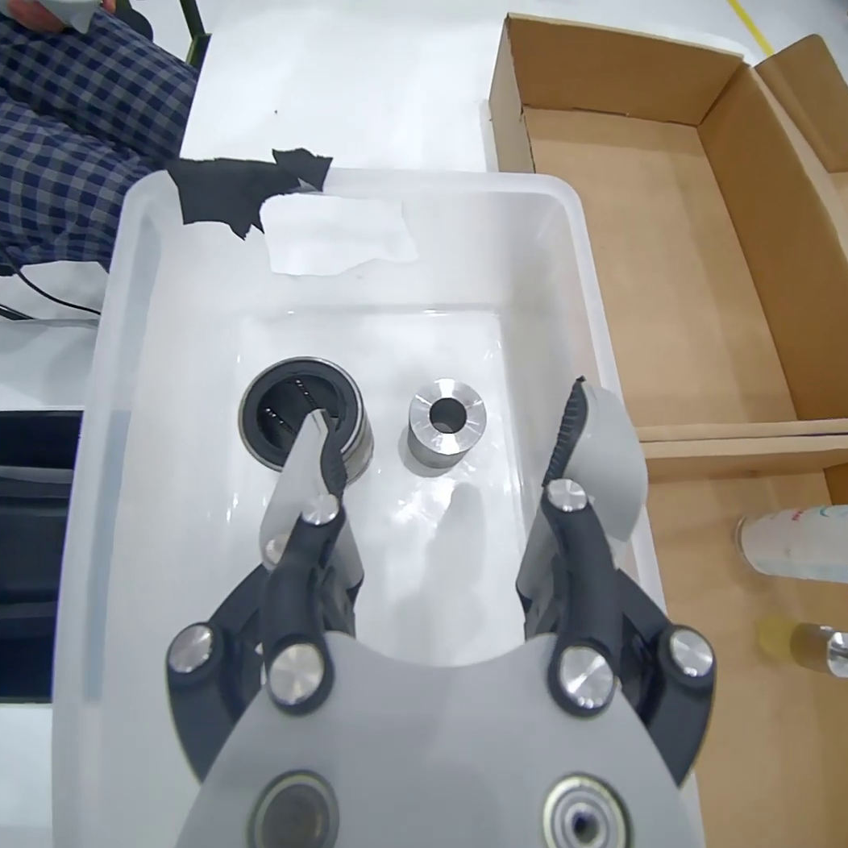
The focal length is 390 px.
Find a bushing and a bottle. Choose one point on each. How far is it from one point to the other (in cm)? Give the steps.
Bushing: pixel (435, 457), depth ≈ 19.7 cm
Bottle: pixel (844, 546), depth ≈ 17.1 cm
Offset across the image ≈ 20.4 cm
Depth offset = 19.7 - 17.1 = 2.6 cm
Distance = sqrt(offset across the image^2 + depth offset^2) = sqrt(20.4^2 + 2.6^2) = 20.6 cm
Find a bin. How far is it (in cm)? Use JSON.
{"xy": [111, 338], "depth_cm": 13.7}
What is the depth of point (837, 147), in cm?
35.8
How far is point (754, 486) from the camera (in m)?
0.250
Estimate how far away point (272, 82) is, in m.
0.310
